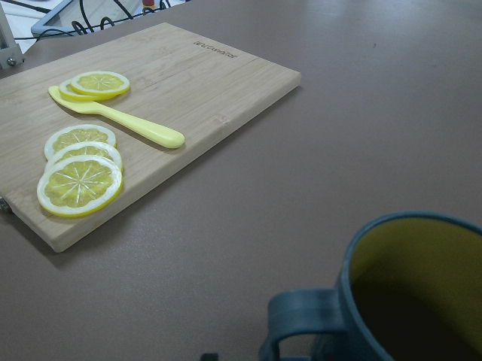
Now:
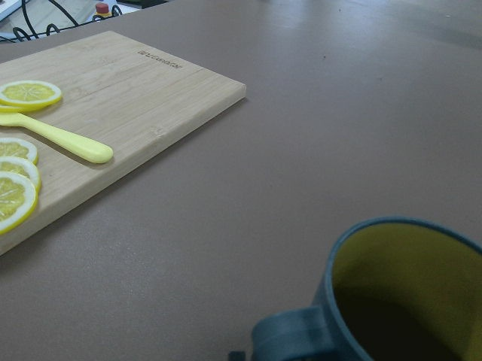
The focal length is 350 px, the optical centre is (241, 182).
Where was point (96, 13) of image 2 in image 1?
[143, 5]
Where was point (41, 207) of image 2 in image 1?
[126, 188]
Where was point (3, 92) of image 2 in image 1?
[78, 82]
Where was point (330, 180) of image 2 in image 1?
[391, 167]
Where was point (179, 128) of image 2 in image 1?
[241, 115]
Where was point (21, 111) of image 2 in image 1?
[95, 100]
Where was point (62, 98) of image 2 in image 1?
[130, 88]
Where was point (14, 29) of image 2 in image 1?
[73, 23]
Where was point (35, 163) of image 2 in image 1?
[116, 148]
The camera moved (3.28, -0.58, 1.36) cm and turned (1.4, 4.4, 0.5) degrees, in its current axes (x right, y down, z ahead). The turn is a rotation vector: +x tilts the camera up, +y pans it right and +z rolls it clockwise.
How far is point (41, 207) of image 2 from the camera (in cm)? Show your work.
Match in image 1: (126, 188)
Lens distortion: small
Corrected for the turn = (126, 188) rotated by (-1.4, -4.4, -0.5) degrees = (95, 198)
Parallax in x = 95 - 41 = 54 px
Pixels from centre = 95 - 241 = -146 px
Depth = (focal length · move right - pixels from centre · move ahead) / parallax = (350 · 3.28 - (-146) · 1.36) / 54 = (1148 - (-198.56)) / 54 = 1346.56 / 54 = 24.9 cm
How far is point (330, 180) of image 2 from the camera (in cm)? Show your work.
Match in image 1: (391, 167)
Lens distortion: small
Corrected for the turn = (391, 167) rotated by (-1.4, -4.4, -0.5) degrees = (360, 175)
Parallax in x = 360 - 330 = 30 px
Pixels from centre = 360 - 241 = 119 px
Depth = (focal length · move right - pixels from centre · move ahead) / parallax = (350 · 3.28 - 119 · 1.36) / 30 = (1148 - 161.84) / 30 = 986.16 / 30 = 32.9 cm
